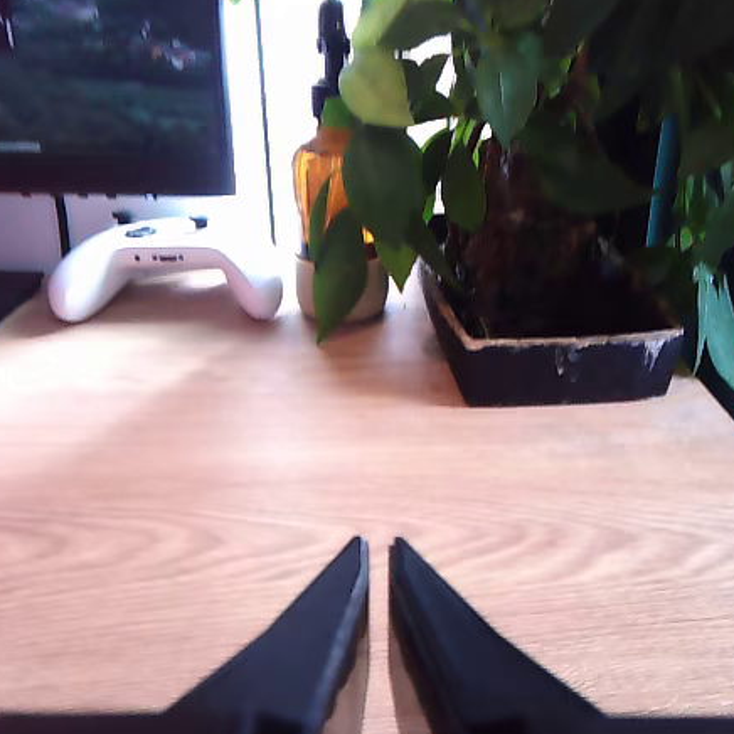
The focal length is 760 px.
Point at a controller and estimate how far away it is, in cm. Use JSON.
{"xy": [147, 248], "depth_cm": 52.2}
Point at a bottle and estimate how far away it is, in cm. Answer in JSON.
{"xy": [319, 159], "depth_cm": 44.6}
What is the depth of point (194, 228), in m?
0.546
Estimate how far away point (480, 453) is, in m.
0.383
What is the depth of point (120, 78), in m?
0.372
